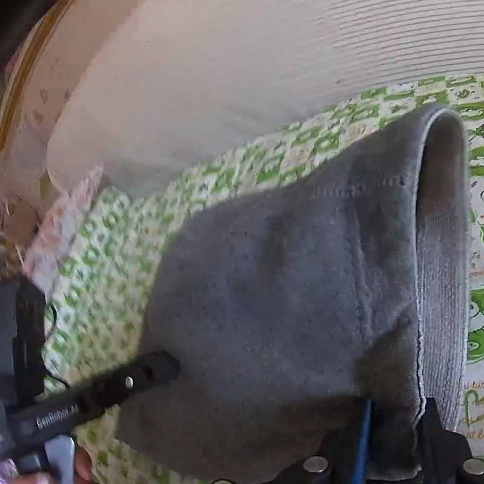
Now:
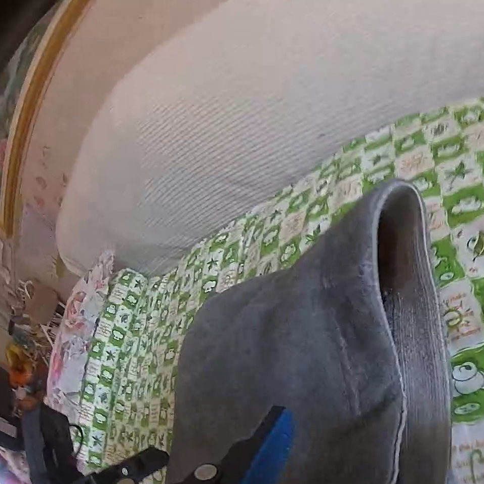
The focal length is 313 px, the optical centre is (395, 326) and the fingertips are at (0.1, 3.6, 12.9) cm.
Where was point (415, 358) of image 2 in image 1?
[437, 286]
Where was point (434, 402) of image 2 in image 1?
[452, 333]
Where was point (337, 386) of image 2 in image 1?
[348, 302]
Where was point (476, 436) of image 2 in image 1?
[473, 376]
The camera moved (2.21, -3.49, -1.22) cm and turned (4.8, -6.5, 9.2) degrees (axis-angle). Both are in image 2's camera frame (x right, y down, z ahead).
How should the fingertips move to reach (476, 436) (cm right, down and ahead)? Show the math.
Match in image 1: (473, 376)
Lens distortion: small
With the camera's turn undone = (473, 376) rotated by (-4.8, 6.5, -9.2) degrees = (523, 389)
Disparity in x = 523 - 476 = 47 px
Pixels from centre = 523 - 395 = 128 px
Depth = (focal length · move right - pixels from centre · move ahead) / disparity = (313 · 2.21 - 128 · (-1.22)) / 47 = (691.73 - (-156.16)) / 47 = 847.89 / 47 = 18.0 cm
Right of the camera ≈ 5.0 cm
Down from the camera ≈ 6.7 cm
From the fingertips = (right, down, depth) - fingertips = (5.0, 6.7, 18.0) - (0.1, 3.6, 12.9) = (4.9, 3.1, 5.1) cm
Between the fingers? no
